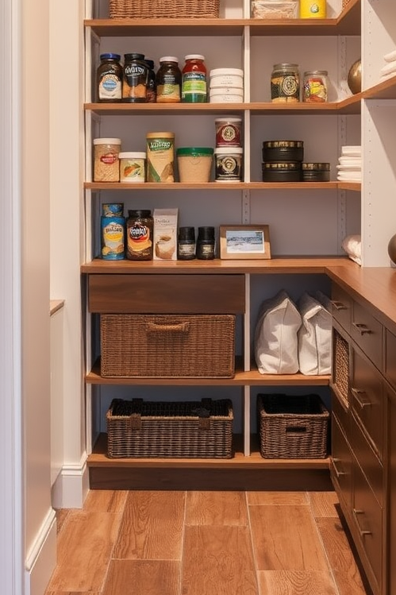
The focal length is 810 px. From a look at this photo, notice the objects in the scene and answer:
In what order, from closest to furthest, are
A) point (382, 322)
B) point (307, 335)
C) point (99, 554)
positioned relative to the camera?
point (382, 322)
point (99, 554)
point (307, 335)

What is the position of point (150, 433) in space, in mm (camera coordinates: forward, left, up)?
(3315, 192, -535)

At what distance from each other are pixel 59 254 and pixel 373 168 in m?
1.23

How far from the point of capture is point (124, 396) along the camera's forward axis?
12.1 feet

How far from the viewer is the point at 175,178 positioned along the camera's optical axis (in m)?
3.41

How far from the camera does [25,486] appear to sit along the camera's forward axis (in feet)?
7.48

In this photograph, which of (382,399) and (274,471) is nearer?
(382,399)

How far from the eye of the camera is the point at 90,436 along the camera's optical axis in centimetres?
341

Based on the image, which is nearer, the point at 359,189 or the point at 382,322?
the point at 382,322

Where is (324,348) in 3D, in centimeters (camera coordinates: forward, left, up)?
(331, -51, -20)

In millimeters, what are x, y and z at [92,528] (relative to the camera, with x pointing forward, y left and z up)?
(3005, 380, -819)

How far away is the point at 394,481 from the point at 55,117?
6.11 ft

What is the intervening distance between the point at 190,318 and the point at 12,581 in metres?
1.28

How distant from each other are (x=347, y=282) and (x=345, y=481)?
27.3 inches

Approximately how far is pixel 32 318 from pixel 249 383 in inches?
44.9

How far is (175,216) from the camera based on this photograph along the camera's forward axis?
3.36m

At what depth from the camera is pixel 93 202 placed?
137 inches

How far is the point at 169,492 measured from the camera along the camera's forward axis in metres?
3.36

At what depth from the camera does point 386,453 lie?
2101 millimetres

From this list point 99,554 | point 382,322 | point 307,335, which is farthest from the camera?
point 307,335

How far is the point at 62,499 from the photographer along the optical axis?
3.19 metres

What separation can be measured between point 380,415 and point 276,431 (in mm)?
1150

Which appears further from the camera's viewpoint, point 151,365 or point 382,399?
point 151,365
